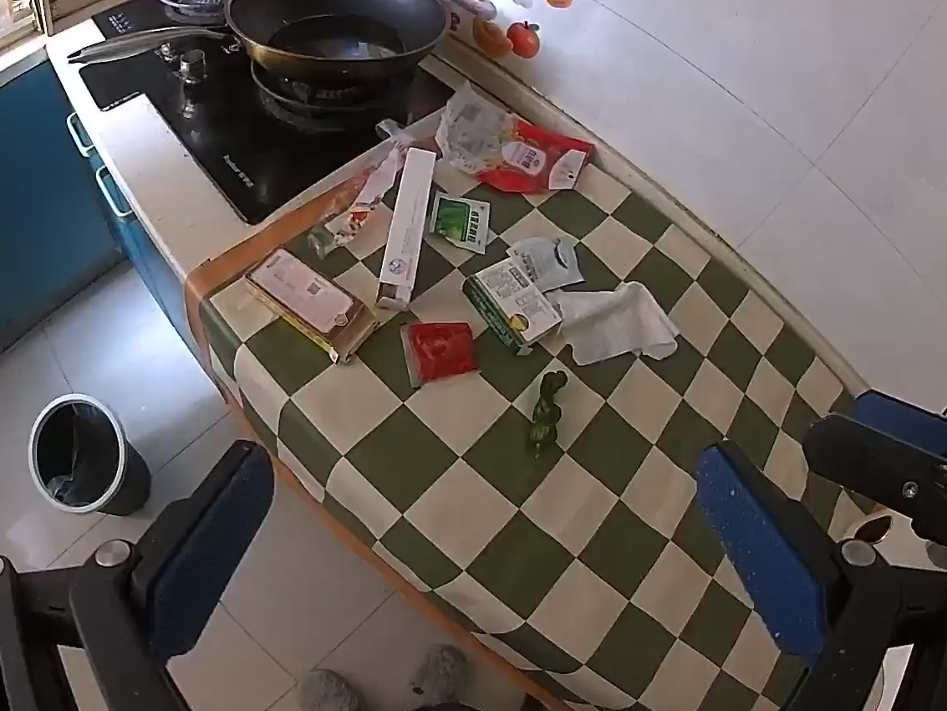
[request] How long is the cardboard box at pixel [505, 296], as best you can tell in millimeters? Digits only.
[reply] 102
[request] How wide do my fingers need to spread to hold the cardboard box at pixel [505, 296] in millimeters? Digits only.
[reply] 72
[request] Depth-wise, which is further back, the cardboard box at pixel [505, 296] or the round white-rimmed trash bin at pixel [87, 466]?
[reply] round white-rimmed trash bin
